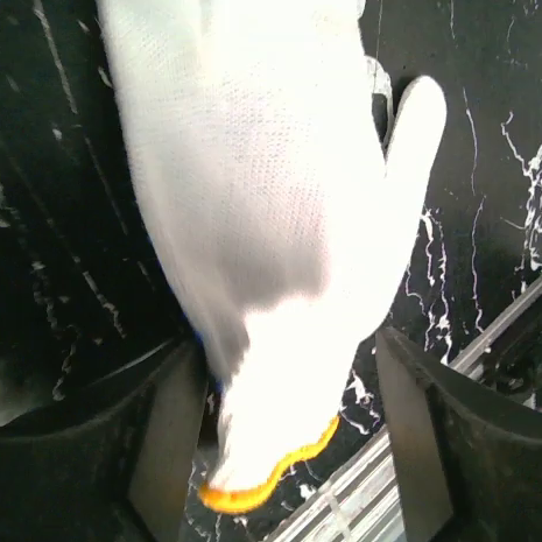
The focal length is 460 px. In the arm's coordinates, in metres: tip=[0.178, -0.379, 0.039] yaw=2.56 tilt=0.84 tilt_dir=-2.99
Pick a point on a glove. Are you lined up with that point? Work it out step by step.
Glove: pixel (279, 216)
Going straight down, the gripper lands at: (289, 334)
Gap right in the picture ≈ -0.003 m
Gap up in the picture ≈ 0.040 m
Picture right, in the arm's axes = (cos(yaw), sin(yaw)) = (cos(2.56), sin(2.56)) = (-0.836, 0.549)
Picture up, in the arm's axes = (-sin(yaw), cos(yaw)) = (-0.549, -0.836)
Move = gap right × picture right + gap up × picture up = -0.003 × (-0.836, 0.549) + 0.040 × (-0.549, -0.836) = (-0.019, -0.035) m
Goal = tip + move = (0.178, -0.379) + (-0.019, -0.035) = (0.159, -0.414) m
Length of the move = √((-0.019)² + (-0.035)²) = 0.040 m
Lined up (within 0.02 m)? 0.040 ≥ 0.02, so no
